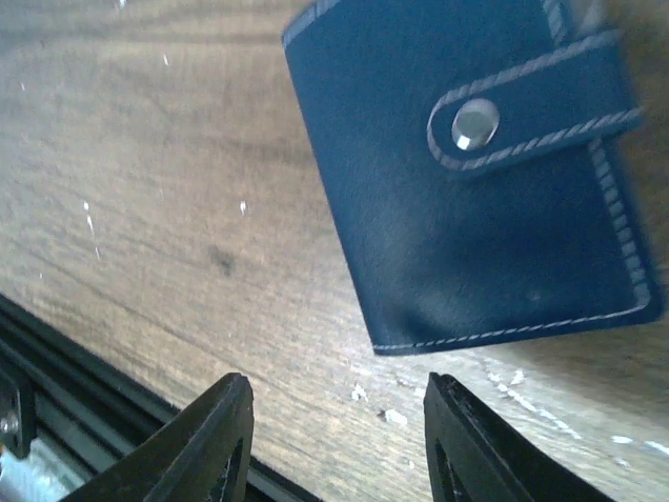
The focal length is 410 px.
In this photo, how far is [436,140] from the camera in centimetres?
10.0

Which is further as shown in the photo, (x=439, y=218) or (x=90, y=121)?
(x=90, y=121)

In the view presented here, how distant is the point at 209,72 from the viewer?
168mm

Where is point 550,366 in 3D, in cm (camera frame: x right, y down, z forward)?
(6.2, 3.3, 11.7)

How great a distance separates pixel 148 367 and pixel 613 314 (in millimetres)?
216

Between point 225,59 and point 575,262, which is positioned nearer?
point 575,262

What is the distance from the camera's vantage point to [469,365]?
130 millimetres

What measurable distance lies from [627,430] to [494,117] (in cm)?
9.1

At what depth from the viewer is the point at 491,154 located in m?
0.094

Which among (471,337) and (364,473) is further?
(364,473)

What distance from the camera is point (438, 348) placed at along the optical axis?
4.32 inches

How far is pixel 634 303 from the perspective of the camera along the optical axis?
0.284ft

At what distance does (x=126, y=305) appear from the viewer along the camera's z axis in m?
0.225

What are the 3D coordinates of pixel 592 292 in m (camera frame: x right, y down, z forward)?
(0.057, 0.009, 0.090)

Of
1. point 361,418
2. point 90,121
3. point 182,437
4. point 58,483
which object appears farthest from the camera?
point 58,483

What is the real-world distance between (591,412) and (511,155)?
77 millimetres

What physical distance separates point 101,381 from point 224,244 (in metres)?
0.148

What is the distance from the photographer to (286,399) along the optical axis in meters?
0.172

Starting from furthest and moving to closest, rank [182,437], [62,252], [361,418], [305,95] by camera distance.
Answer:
[62,252] > [361,418] > [305,95] > [182,437]

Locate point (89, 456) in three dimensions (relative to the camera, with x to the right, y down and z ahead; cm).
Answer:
(-16.3, 13.7, 27.1)

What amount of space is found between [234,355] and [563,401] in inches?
5.13

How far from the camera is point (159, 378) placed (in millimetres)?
218

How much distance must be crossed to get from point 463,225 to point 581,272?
0.091ft
